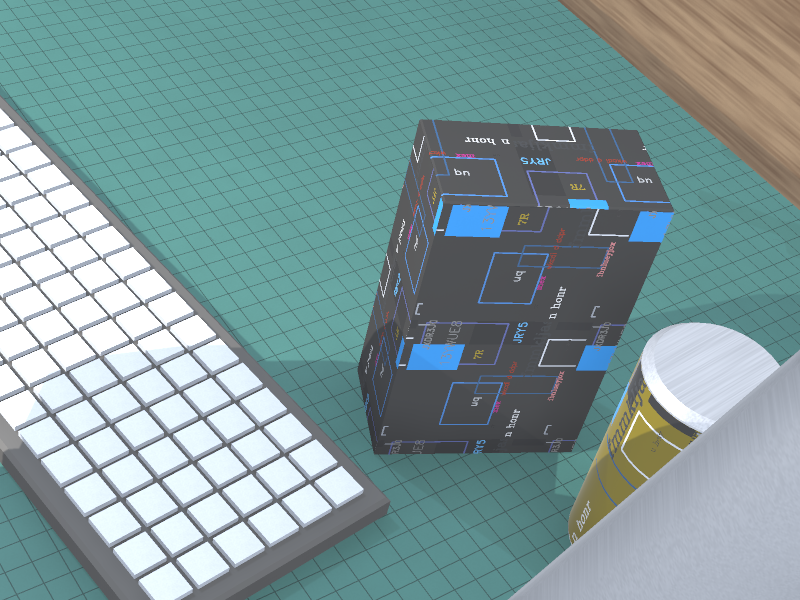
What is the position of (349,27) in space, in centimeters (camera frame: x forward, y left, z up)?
(93.4, 3.4, 18.4)

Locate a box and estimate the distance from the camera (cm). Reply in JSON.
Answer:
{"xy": [507, 285], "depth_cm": 60.1}

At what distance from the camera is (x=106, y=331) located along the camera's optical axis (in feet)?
2.21

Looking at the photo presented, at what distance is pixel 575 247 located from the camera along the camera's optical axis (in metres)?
0.59

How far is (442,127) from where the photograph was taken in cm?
59.6

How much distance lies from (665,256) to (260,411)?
0.954ft

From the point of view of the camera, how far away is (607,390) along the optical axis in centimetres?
73.3

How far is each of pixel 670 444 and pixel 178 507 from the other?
8.46 inches

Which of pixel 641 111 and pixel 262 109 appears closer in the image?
pixel 262 109

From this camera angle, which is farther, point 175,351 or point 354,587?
point 175,351

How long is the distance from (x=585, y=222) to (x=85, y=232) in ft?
0.91

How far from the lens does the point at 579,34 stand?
98.4cm

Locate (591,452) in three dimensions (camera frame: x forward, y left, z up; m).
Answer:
(0.699, -0.097, -0.077)

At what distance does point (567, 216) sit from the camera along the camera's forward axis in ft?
1.90

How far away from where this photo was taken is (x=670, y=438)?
1.864ft

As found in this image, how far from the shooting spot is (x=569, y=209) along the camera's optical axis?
1.887ft

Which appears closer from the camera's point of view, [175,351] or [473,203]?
[473,203]

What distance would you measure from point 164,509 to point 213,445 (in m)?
0.04
